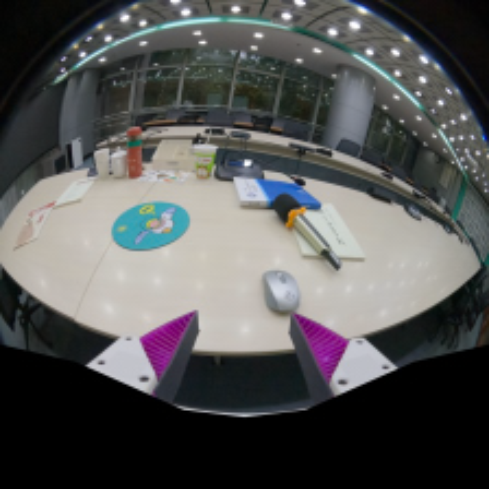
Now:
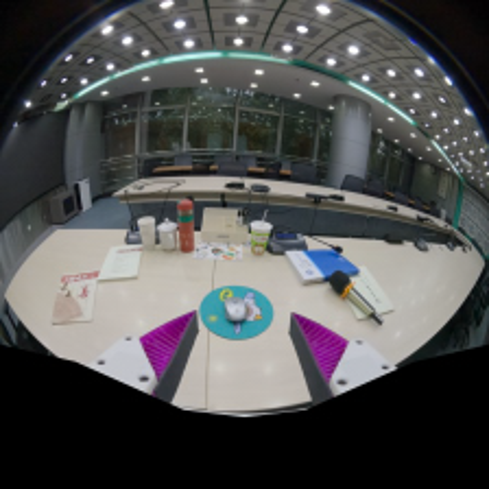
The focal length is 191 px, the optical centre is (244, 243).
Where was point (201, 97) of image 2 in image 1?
[201, 57]
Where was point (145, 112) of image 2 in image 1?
[142, 73]
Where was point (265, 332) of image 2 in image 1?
[169, 245]
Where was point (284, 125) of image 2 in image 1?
[285, 88]
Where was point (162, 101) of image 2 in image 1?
[162, 62]
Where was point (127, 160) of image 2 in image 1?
[122, 116]
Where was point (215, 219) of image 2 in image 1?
[168, 148]
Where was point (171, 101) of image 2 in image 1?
[172, 61]
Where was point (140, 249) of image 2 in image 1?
[95, 180]
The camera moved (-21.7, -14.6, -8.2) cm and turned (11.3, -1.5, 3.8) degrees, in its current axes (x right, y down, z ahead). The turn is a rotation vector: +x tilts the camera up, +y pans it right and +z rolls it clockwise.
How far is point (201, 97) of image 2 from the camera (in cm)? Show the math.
In image 1: (201, 57)
Lens distortion: too large to triangulate
Depth by eye ≈ 396.9 cm
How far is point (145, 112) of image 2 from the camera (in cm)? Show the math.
In image 1: (142, 73)
Lens distortion: too large to triangulate
Depth by eye ≈ 380.8 cm
